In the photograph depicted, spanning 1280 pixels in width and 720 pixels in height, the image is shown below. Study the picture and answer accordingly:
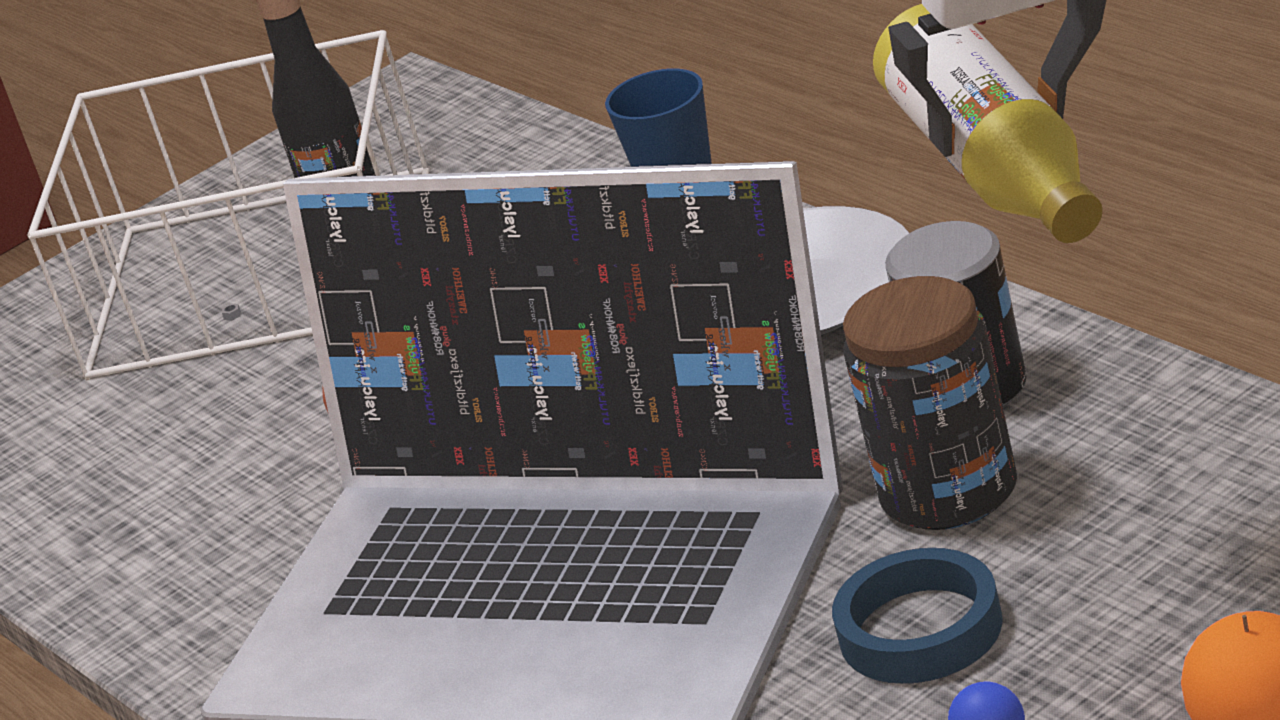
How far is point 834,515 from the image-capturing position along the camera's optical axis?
6.549ft

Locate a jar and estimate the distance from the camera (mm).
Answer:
(929, 402), 1906 mm

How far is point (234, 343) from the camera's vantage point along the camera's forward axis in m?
2.355

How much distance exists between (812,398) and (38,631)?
543 millimetres

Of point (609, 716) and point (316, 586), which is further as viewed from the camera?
point (316, 586)

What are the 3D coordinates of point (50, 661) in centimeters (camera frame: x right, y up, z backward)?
(-39.0, -19.9, -210.3)

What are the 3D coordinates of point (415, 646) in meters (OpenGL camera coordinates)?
(-0.139, -0.178, -1.972)

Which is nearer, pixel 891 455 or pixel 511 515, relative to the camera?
pixel 891 455

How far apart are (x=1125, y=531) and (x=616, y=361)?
1.123 feet

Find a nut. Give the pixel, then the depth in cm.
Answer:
(231, 311), 239.5 cm

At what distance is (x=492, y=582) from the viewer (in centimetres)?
200.8

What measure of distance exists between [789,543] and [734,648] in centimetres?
10.2

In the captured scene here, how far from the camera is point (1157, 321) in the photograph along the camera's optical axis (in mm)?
3397

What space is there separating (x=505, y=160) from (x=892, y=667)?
0.788 meters

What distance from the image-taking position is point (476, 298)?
6.723ft

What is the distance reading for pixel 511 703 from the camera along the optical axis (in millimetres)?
1900

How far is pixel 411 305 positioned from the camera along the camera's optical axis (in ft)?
6.790

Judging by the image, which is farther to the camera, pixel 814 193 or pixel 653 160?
pixel 814 193

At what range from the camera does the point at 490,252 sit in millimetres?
2033
